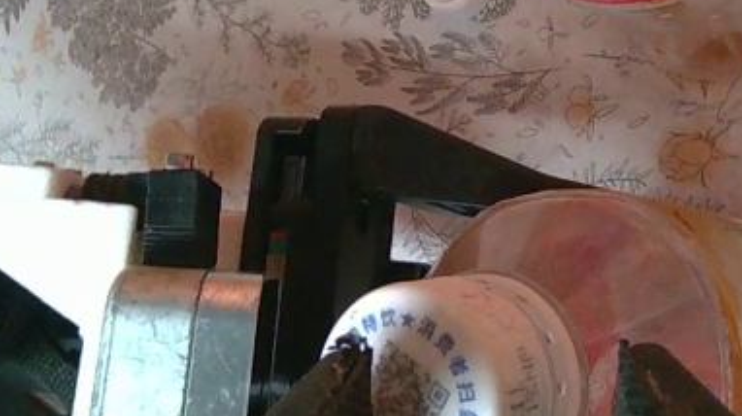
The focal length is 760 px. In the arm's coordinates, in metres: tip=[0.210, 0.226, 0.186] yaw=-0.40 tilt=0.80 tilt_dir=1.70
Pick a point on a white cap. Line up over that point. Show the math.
White cap: pixel (476, 362)
Where the gripper would land: (498, 385)
Gap right in the image ≈ 0.001 m
Gap up in the image ≈ 0.004 m
Image right, in the arm's axes = (cos(yaw), sin(yaw)) = (cos(-0.40), sin(-0.40)) = (0.921, -0.389)
Image up, in the arm's axes = (-sin(yaw), cos(yaw)) = (0.389, 0.921)
Move = gap right × image right + gap up × image up = 0.001 × (0.921, -0.389) + 0.004 × (0.389, 0.921) = (0.002, 0.003) m
Goal = tip + move = (0.210, 0.226) + (0.002, 0.003) = (0.212, 0.229) m
Distance to move = √(0.002² + 0.003²) = 0.004 m
Lined up to begin with (within 0.02 m)? 0.004 < 0.02, so yes
